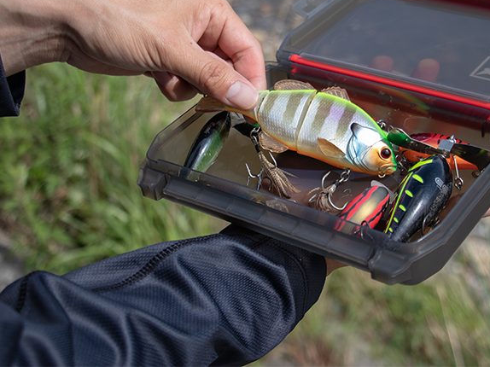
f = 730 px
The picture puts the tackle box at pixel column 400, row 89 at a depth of five hundred six millimetres.
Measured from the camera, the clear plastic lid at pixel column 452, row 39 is five hundred fifty millimetres away.
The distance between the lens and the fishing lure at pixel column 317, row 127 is four hundred sixty-four millimetres.
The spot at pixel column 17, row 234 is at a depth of six hundred ninety-eight millimetres.
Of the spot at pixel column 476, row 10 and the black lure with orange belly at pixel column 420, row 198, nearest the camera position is the black lure with orange belly at pixel column 420, row 198.
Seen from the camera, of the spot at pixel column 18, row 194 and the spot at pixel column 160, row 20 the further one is the spot at pixel column 18, row 194.
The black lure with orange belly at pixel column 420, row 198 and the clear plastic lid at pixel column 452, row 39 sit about one hundred seventy-one millimetres from each other.
